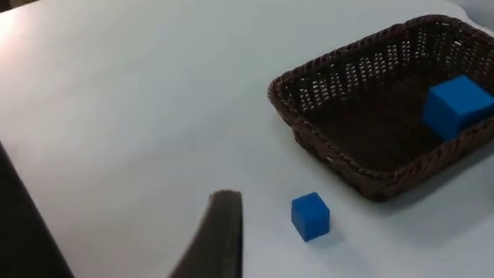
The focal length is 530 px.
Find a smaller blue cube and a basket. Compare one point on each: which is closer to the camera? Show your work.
Smaller blue cube: at (311, 215), depth ≈ 51.0 cm
Basket: at (364, 111), depth ≈ 65.3 cm
Comparison: 51.0 < 65.3
Closer to the camera: smaller blue cube
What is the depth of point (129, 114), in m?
0.689
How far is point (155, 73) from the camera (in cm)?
75.8
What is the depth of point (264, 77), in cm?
73.9
